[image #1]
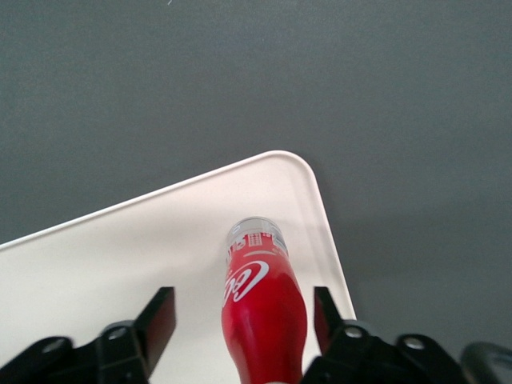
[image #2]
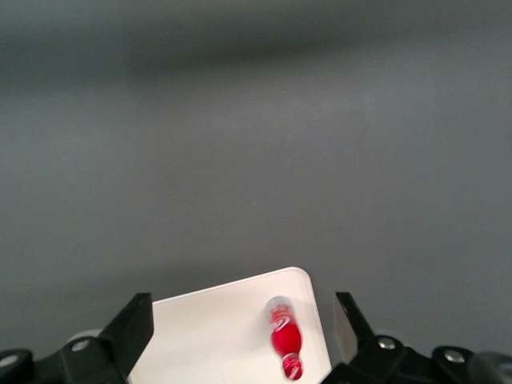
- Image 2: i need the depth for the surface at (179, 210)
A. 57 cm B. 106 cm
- A.
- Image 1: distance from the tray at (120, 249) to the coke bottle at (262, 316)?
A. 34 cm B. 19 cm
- B.
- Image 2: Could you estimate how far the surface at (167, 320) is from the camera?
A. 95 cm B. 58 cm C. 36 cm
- B.
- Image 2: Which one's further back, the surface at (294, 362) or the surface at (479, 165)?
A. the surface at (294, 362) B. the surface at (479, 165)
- B.
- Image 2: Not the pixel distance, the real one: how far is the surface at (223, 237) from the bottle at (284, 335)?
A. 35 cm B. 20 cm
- B.
